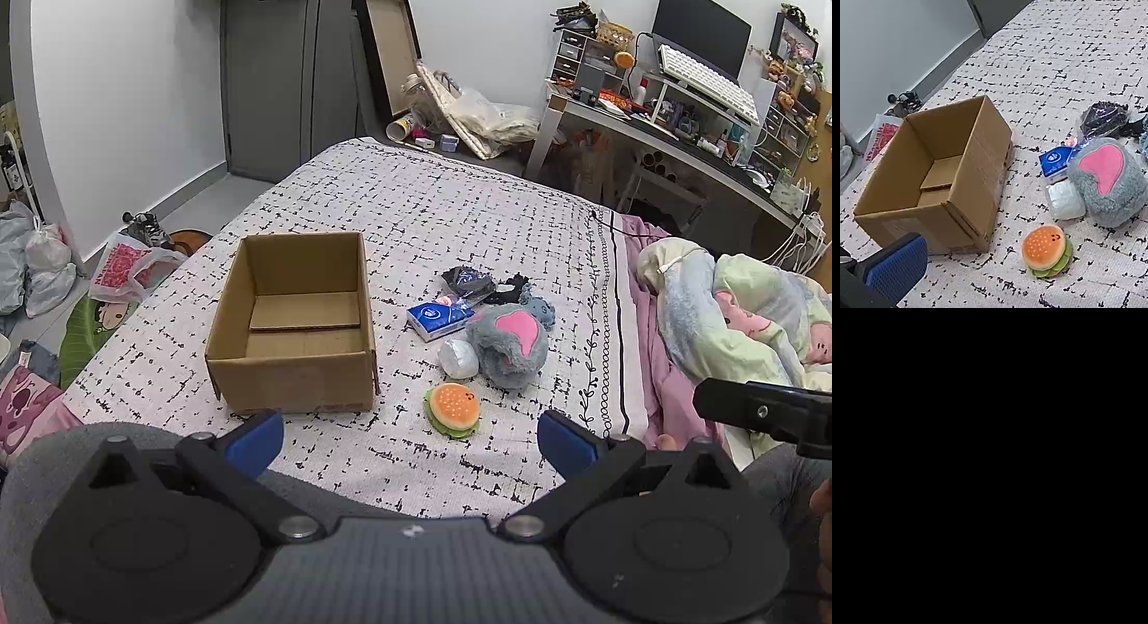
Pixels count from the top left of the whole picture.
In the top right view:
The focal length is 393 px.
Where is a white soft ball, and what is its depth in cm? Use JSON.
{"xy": [1067, 201], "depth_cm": 43.7}
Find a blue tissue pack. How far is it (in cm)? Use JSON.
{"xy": [1055, 162], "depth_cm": 50.0}
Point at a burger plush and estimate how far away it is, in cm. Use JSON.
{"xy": [1048, 251], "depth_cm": 39.5}
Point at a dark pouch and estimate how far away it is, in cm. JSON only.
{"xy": [1106, 116], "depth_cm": 51.7}
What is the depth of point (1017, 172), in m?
0.558
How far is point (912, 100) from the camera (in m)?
1.646
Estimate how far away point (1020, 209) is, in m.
0.495
